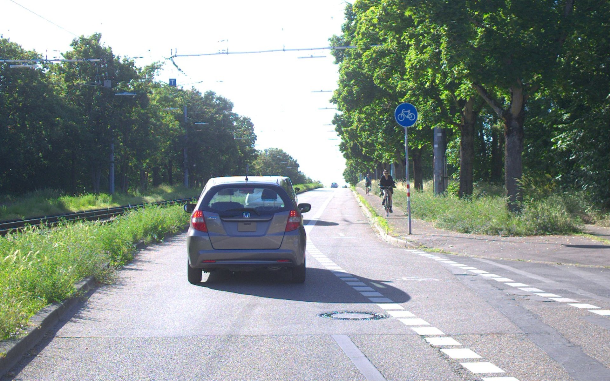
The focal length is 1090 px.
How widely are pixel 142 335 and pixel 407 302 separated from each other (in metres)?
3.89

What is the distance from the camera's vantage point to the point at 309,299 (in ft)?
43.3

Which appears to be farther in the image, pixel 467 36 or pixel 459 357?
pixel 467 36

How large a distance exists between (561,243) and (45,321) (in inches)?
581

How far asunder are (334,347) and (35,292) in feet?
12.1

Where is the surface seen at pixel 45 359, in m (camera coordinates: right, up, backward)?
(-2.12, -1.41, -8.93)

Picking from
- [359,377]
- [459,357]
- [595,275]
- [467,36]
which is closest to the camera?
[359,377]

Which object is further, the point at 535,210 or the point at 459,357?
the point at 535,210

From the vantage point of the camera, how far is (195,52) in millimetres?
48543

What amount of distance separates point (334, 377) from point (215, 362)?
1.16 metres

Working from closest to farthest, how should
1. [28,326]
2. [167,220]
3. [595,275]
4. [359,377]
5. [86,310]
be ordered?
[359,377]
[28,326]
[86,310]
[595,275]
[167,220]

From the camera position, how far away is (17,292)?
37.2 feet

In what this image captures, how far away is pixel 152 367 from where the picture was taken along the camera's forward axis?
857 centimetres

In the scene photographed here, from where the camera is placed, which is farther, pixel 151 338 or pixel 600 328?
pixel 600 328

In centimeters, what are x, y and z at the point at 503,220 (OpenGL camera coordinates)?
(478, -80, -2595)

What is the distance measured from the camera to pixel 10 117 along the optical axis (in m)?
76.0

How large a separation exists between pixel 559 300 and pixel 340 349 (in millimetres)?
4758

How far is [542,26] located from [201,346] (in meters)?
19.7

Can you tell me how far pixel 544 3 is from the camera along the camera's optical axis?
86.4 ft

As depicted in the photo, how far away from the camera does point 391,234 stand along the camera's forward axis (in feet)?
93.5

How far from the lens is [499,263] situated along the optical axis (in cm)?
1918

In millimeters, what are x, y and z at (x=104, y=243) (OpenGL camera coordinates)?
(-2988, -850, -16351)

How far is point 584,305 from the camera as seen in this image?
1280cm
